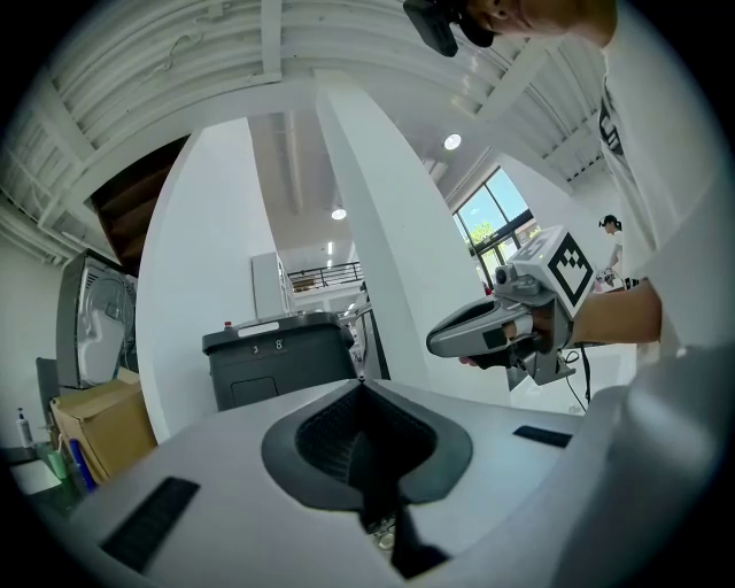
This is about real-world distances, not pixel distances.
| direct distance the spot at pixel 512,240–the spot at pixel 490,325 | 552.7 cm |
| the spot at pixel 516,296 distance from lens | 15.6 cm |
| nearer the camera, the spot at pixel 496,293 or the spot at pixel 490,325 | The spot at pixel 490,325 |
